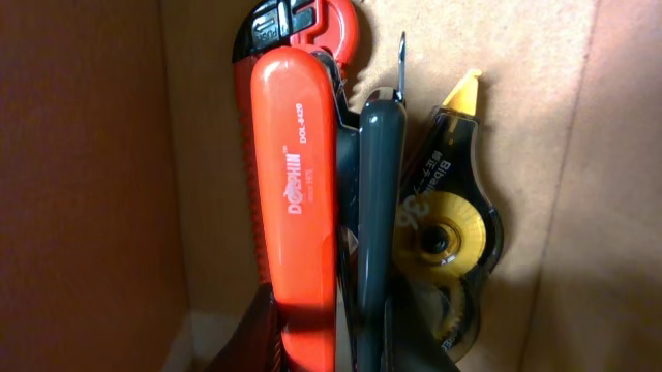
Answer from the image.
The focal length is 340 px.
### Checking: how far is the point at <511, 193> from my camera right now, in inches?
4.2 in

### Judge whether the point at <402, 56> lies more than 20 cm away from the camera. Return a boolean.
false

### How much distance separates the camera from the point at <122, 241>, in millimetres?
107 mm

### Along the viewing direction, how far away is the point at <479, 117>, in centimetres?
10.2 cm

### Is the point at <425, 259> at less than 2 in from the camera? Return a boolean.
false

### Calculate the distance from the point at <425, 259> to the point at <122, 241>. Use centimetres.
9.5 cm

